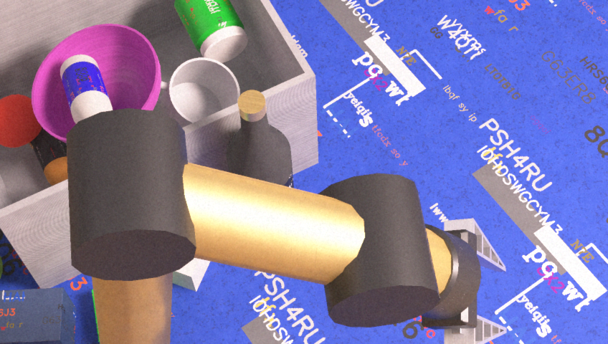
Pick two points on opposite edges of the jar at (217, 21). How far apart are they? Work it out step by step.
Real size ≈ 6.7 cm
Opposite edges: (190, 36), (236, 12)
Apparent size = √((236 − 190)² + (36 − 12)²) = 52 px
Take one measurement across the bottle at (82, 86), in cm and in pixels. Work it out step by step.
Real size ≈ 4.7 cm
Opposite edges: (65, 92), (102, 80)
Apparent size = √((102 − 65)² + (92 − 80)²) = 39 px
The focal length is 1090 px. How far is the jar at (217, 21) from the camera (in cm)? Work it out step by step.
Depth = focal length × real size / apparent size = 1090 × 6.7 / 52 = 140.4 cm
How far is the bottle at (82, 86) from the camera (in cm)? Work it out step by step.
Depth = focal length × real size / apparent size = 1090 × 4.7 / 39 = 131.4 cm
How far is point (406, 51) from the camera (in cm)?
155.6
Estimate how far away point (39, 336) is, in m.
1.295
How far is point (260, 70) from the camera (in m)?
1.522
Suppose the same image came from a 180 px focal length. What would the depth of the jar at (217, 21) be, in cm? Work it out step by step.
Depth = focal length × real size / apparent size = 180 × 6.7 / 52 = 23.2 cm
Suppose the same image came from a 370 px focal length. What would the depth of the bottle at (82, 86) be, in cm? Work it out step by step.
Depth = focal length × real size / apparent size = 370 × 4.7 / 39 = 44.6 cm
